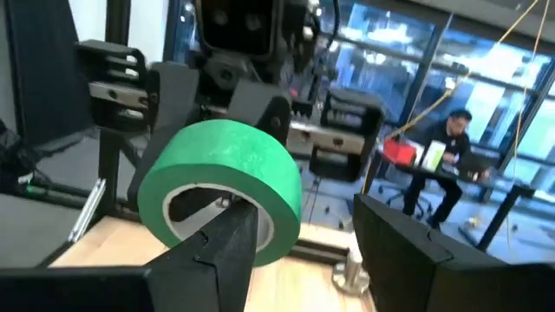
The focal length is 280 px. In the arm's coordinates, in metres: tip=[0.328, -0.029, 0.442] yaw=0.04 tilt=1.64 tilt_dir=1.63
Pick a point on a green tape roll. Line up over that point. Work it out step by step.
Green tape roll: at (220, 155)
Spot straight below the gripper: (298, 238)
Error right in the picture ≈ -0.036 m
Error up in the picture ≈ -0.009 m, ignoring height (the point only appears above the landing spot because of the viewpoint)
Picture right, in the arm's axes = (cos(yaw), sin(yaw)) = (cos(0.04), sin(0.04)) = (0.999, 0.040)
Picture up, in the arm's axes = (-sin(yaw), cos(yaw)) = (-0.040, 0.999)
Move = error right × picture right + error up × picture up = -0.036 × (0.999, 0.040) + (-0.009) × (-0.040, 0.999) = (-0.036, -0.010) m
Target = tip + move = (0.328, -0.029) + (-0.036, -0.010) = (0.292, -0.039) m
Length of the move = √((-0.036)² + (-0.010)²) = 0.037 m
Lined up before the move (within 0.02 m)? 0.037 ≥ 0.02, so no
